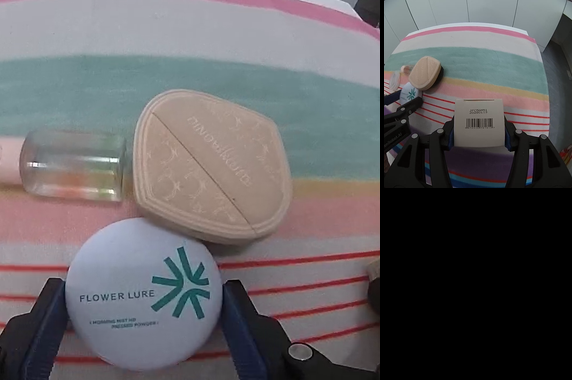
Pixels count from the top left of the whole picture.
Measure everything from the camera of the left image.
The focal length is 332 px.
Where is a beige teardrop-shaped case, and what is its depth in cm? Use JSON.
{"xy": [211, 168], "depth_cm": 11.9}
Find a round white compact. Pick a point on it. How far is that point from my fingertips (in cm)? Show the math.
Where the fingertips would meet: at (140, 289), depth: about 13.1 cm
Round white compact: at (143, 294), depth: about 11.2 cm
Ahead = object depth - fingertip depth = 11.2 - 13.1 = -1.9 cm
Right of the fingertips: about 0.1 cm
Down from the fingertips: about -0.3 cm
Total distance = sqrt(ahead^2 + right^2 + down^2) = sqrt((-1.9)^2 + 0.1^2 + (-0.3)^2) = 1.9 cm
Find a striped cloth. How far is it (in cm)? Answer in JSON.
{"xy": [89, 92], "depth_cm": 17.2}
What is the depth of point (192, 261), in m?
0.12
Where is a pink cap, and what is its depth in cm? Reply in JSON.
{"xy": [2, 160], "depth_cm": 12.5}
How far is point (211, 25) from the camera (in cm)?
21.0
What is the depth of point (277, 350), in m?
0.08
